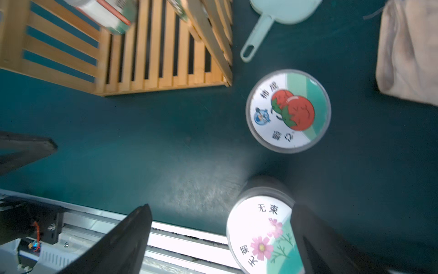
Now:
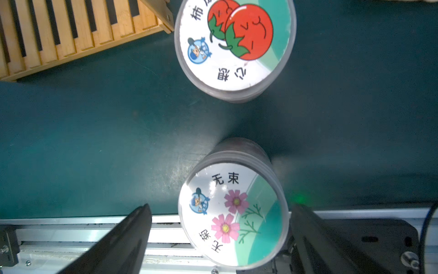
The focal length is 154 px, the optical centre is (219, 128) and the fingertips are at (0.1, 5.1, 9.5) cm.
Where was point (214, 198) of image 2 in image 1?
[256, 222]
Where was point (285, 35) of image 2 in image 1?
[322, 120]
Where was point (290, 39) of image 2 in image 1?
[326, 123]
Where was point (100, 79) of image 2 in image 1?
[167, 108]
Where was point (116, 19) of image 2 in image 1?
[193, 72]
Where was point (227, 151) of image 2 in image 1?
[270, 188]
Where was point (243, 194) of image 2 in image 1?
[280, 223]
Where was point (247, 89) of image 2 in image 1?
[292, 148]
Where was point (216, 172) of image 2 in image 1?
[261, 202]
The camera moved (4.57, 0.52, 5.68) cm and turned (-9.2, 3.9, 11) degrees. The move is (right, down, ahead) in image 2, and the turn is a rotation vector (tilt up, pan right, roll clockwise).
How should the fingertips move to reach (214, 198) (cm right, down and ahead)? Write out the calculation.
Same point in image 1: (256, 222)
Lens distortion: small
Without the rotation = (256, 222) rotated by (9.2, -3.9, -11) degrees = (256, 183)
Shift in x = 256 − 214 = 42 px
Pixels from centre = 256 − 219 = 37 px
Depth = (focal length × move right − pixels from centre × move ahead) / shift = (154 × 4.57 − 37 × 5.68) / 42 = (703.78 − 210.16) / 42 = 493.62 / 42 = 11.8 cm
Right of the camera ≈ -0.4 cm
Down from the camera ≈ 5.0 cm
Offset = (right, down, depth) − fingertips = (-0.4, 5.0, 11.8) − (0.1, 5.1, 9.5) = (-0.5, -0.1, 2.3) cm
Between the fingers? no
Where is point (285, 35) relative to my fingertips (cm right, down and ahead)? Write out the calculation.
Same point in image 1: (322, 120)
Lens distortion: small, but non-square pixels can throw off triangulation
Depth ≈ 10.2 cm
Right of the camera ≈ 4.4 cm
Down from the camera ≈ -5.7 cm
Offset = (right, down, depth) − fingertips = (4.4, -5.7, 10.2) − (0.1, 5.1, 9.5) = (4.3, -10.8, 0.7) cm
Between the fingers? no
